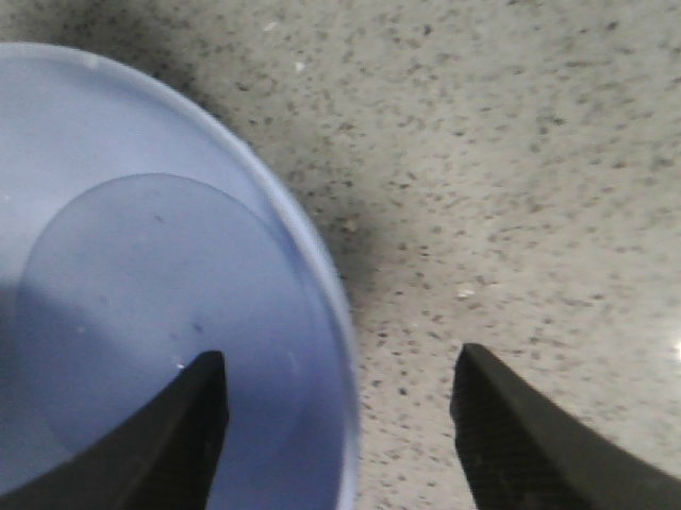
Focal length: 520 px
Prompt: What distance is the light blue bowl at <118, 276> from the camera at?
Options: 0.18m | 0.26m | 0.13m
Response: 0.18m

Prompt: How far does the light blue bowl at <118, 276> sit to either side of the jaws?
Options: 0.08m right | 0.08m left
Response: 0.08m left

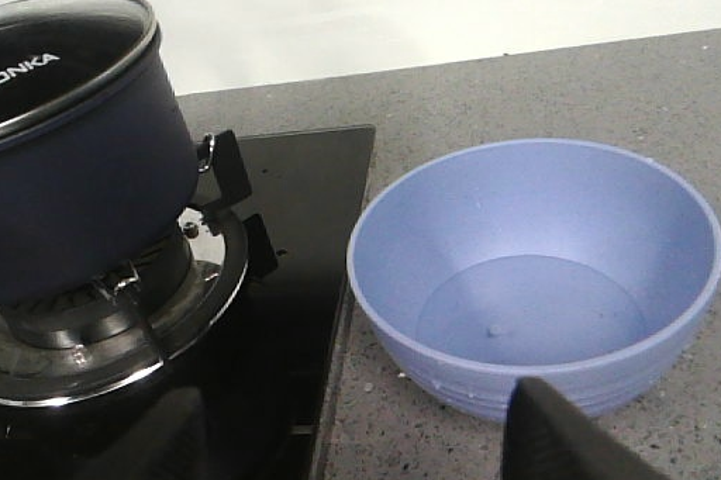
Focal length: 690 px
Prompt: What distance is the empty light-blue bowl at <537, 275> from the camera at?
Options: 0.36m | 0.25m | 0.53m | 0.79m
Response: 0.36m

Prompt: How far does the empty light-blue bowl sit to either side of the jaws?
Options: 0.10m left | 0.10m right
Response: 0.10m right

